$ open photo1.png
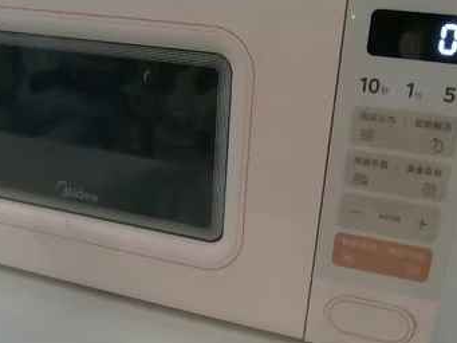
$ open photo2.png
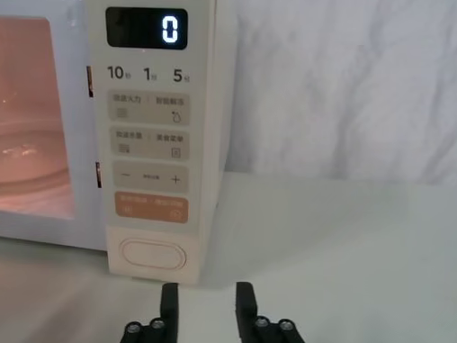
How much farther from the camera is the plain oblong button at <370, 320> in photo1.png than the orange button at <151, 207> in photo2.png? 6.4 cm
